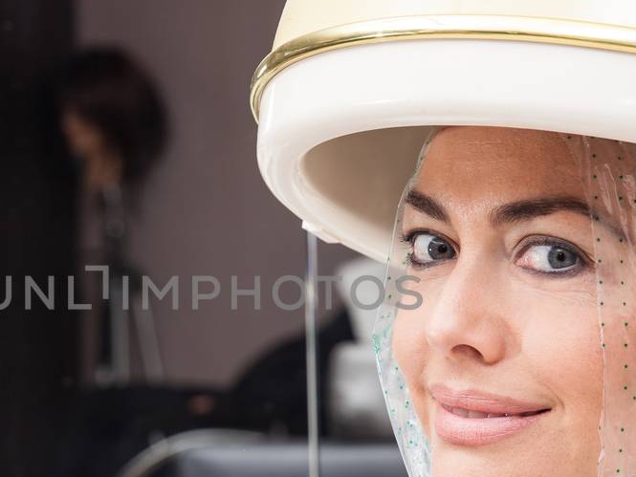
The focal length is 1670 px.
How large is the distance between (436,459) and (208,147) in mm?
850

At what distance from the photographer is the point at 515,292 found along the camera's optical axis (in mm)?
1055

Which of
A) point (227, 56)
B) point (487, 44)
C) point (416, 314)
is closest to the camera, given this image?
point (487, 44)

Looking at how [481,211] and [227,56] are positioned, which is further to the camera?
[227,56]

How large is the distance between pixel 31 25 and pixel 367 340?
0.54 meters

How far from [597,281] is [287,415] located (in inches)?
35.0

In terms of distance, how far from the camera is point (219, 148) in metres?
1.85

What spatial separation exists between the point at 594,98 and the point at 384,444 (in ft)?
3.22

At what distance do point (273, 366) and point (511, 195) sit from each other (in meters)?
0.84

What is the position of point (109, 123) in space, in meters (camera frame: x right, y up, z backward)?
(-0.24, 0.13, -1.91)

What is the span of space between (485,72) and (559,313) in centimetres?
19

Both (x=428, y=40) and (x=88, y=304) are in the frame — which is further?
(x=88, y=304)

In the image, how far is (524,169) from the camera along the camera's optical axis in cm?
107

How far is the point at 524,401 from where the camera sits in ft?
3.38

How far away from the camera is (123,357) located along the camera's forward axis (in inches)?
75.8

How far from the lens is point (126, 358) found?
1923 mm

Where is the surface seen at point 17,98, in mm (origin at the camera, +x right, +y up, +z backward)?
(-352, 164, -1946)

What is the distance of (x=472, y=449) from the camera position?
104 cm

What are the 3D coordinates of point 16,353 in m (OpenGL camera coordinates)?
(-0.36, -0.14, -1.97)

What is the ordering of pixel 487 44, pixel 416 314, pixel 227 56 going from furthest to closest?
1. pixel 227 56
2. pixel 416 314
3. pixel 487 44

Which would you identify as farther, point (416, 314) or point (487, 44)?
point (416, 314)

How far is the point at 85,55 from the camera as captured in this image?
191 cm

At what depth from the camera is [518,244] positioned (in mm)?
1069
